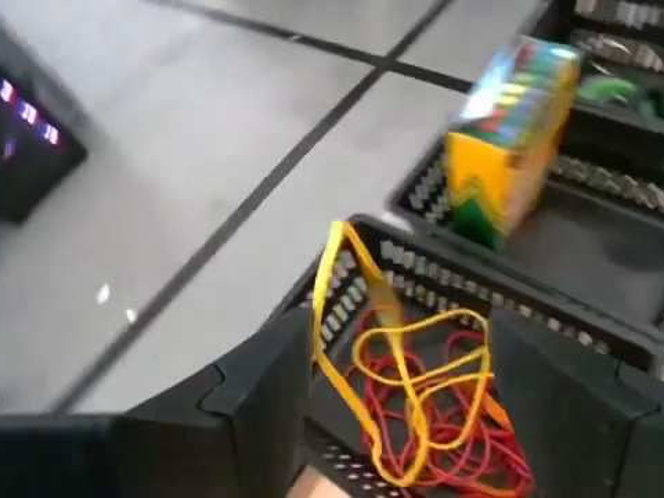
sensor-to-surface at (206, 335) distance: 1.43m.
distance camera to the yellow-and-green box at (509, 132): 0.18m.
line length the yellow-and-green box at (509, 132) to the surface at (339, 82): 1.91m.
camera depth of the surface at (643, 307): 0.22m.
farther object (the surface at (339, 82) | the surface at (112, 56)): The surface at (112, 56).
